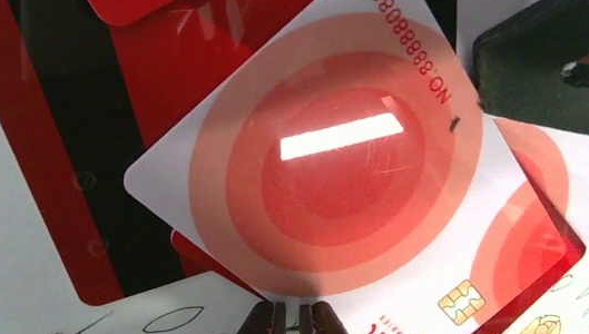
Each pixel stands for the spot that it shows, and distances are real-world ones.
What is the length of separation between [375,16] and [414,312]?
0.214 ft

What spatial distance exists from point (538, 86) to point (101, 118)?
0.234 ft

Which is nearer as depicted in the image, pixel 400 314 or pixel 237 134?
pixel 237 134

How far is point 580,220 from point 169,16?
0.104 metres

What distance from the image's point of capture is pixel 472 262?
0.349 ft

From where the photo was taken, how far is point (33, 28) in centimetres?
6.2

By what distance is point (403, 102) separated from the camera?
84 mm

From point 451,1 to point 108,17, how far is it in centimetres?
5.5

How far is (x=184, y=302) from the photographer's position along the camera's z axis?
89 millimetres

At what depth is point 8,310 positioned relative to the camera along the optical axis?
0.078 metres

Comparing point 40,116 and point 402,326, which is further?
point 402,326

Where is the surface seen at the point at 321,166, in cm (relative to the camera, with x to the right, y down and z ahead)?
(0.5, 0.0, 8.4)

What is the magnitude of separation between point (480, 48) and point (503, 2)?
0.035 feet

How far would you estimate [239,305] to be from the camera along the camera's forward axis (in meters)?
0.093

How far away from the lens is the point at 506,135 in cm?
9.6

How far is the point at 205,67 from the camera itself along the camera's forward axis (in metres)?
0.071

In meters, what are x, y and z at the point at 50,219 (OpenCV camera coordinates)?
(-0.038, 0.008, 0.074)

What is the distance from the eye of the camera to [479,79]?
0.085 meters

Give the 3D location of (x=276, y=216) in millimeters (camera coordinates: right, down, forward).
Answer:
(-3, 9, 85)
